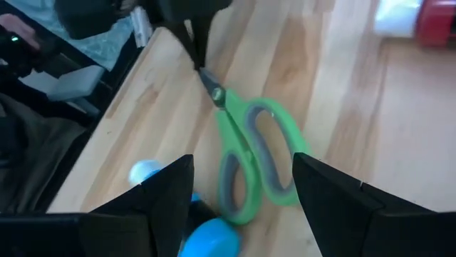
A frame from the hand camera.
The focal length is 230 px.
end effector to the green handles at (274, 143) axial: 5.2 cm
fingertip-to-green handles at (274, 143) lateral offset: 2.2 cm right
